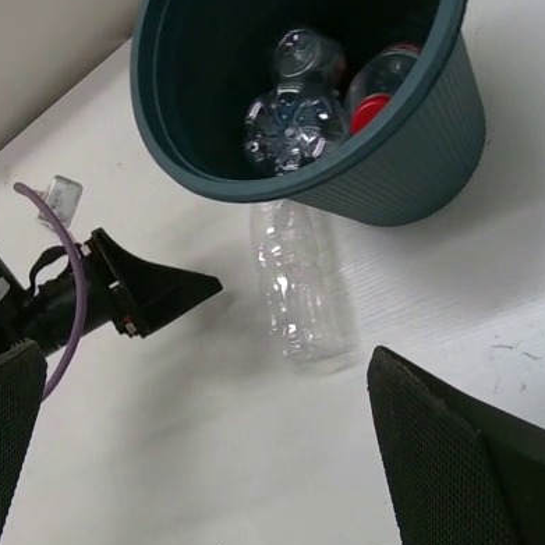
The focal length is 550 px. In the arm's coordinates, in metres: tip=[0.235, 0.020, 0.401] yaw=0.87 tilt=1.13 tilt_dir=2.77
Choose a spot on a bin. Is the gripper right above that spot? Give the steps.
Bin: pixel (219, 6)
Spot straight below the gripper: (482, 365)
Offset right in the image ≈ -0.138 m
Offset up in the image ≈ 0.275 m
Image right, in the arm's axes = (cos(yaw), sin(yaw)) = (cos(0.87), sin(0.87)) = (0.645, 0.764)
Image up, in the arm's axes = (-sin(yaw), cos(yaw)) = (-0.764, 0.645)
Move = offset right × image right + offset up × image up = -0.138 × (0.645, 0.764) + 0.275 × (-0.764, 0.645) = (-0.299, 0.072) m
Goal = tip + move = (0.235, 0.020) + (-0.299, 0.072) = (-0.064, 0.092) m
Length of the move = √((-0.299)² + 0.072²) = 0.308 m
Lined up (within 0.02 m)? 0.308 ≥ 0.02, so no
